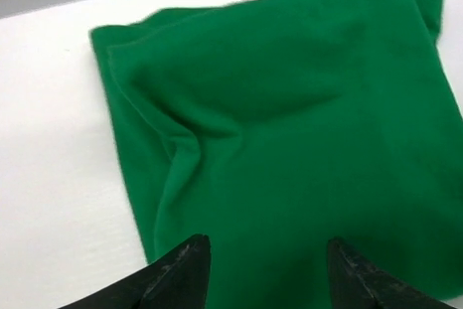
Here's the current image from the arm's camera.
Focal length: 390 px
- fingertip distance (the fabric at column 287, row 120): 7 cm
